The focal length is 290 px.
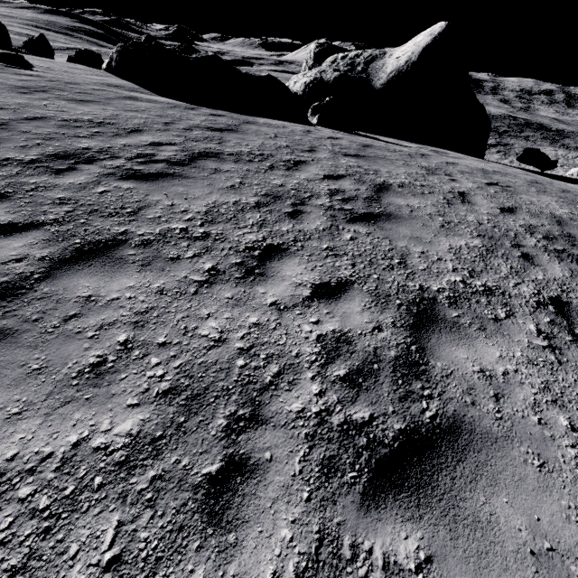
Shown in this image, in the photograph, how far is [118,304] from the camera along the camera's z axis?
117 inches

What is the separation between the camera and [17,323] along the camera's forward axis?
2643mm

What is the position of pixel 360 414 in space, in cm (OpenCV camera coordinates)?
(60, 105, 243)

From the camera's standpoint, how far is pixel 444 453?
227cm

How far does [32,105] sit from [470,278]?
35.6 ft

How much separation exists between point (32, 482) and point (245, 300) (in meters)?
2.13

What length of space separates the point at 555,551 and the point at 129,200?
5955mm

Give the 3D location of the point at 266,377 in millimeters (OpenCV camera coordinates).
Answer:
(-197, 785, 2576)

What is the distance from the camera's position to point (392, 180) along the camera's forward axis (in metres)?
7.21

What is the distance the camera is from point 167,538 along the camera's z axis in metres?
1.69

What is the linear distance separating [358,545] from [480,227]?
19.4 ft

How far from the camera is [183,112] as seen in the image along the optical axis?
950cm

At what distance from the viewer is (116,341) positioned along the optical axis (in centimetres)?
264

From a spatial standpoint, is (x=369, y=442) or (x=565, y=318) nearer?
(x=369, y=442)

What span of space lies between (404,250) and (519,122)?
75572mm

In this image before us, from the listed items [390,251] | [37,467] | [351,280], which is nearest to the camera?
[37,467]

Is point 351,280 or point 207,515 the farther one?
point 351,280

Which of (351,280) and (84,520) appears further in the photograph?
(351,280)

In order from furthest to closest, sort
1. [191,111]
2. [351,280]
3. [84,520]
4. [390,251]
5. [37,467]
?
[191,111] → [390,251] → [351,280] → [37,467] → [84,520]

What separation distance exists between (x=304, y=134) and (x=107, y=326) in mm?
9226

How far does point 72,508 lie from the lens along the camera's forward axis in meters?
1.74

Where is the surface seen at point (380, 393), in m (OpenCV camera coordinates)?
(0.83, 0.94, 2.61)

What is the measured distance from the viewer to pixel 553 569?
182 cm
